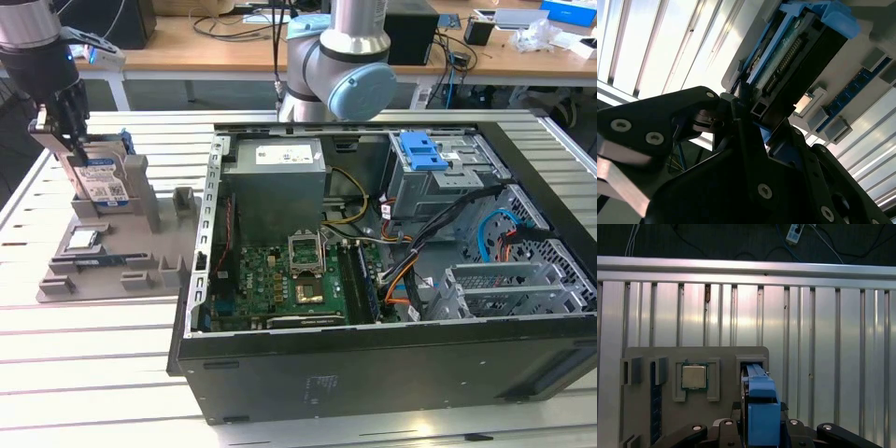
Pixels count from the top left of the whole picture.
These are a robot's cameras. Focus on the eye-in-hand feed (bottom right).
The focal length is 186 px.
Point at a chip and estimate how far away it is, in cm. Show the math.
Position in the image: (694, 376)
Opposite edges: (694, 364), (694, 389)
Apparent span = 389 − 364 = 25 px
Real span ≈ 3.3 cm
Depth = focal length × real span / apparent span = 186 × 3.3 / 25 = 24.6 cm
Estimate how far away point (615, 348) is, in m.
0.27
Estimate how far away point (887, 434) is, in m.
0.28
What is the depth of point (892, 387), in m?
0.28
